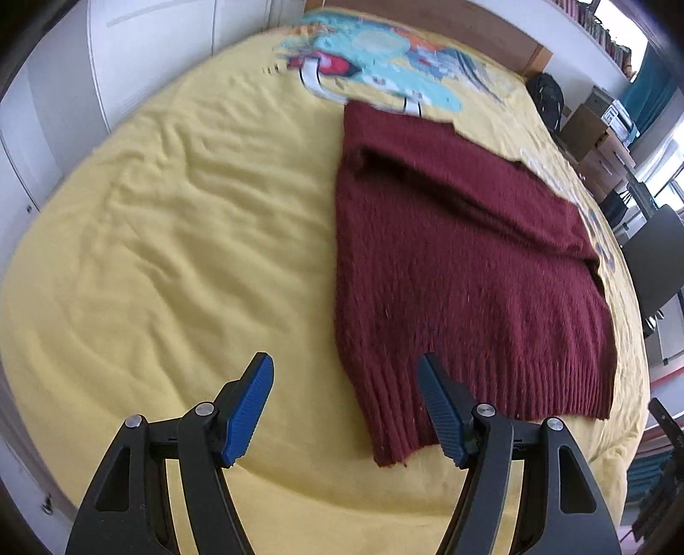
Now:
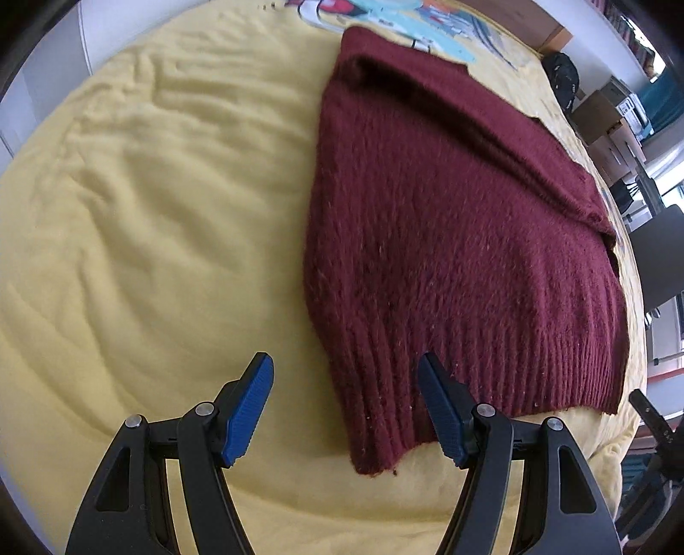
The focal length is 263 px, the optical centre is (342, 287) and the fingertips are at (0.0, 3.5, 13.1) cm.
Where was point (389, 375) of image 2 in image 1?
[397, 397]
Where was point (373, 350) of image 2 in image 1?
[385, 381]
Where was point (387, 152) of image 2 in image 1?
[388, 234]
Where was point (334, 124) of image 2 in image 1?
[348, 216]
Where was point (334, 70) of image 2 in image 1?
[342, 156]
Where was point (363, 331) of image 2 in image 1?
[377, 370]
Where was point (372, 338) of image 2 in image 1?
[384, 374]
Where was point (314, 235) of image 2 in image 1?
[340, 307]
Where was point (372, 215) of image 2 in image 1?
[380, 288]
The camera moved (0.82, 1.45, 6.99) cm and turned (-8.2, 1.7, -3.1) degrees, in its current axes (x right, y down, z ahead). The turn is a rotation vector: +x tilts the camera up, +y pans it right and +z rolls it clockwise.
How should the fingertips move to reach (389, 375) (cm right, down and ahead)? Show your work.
In image 1: (397, 397)
Lens distortion: too large to triangulate
Depth by eye ≈ 13.9 cm
Right of the camera ≈ 2.6 cm
Down from the camera ≈ 4.9 cm
Offset = (right, down, depth) − fingertips = (2.6, 4.9, 13.9) − (0.0, 3.5, 13.1) = (2.6, 1.4, 0.8) cm
Between the fingers? maybe
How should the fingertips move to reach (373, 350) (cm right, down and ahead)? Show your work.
In image 1: (385, 381)
Lens distortion: small
With the camera's turn undone = (385, 381) rotated by (8.2, -1.7, 3.1) degrees = (372, 342)
Parallax in y = 342 − 350 = -8 px, too small to triangulate
Depth by eye ≈ 14.1 cm
Right of the camera = (x − centre x) × depth / focal length = (373 − 342) × 14.1 / 263 = 1.7 cm
Down from the camera = (y − centre y) × depth / focal length = (350 − 287) × 14.1 / 263 = 3.4 cm
Offset = (right, down, depth) − fingertips = (1.7, 3.4, 14.1) − (0.0, 3.5, 13.1) = (1.7, -0.1, 1.0) cm
Between the fingers? maybe
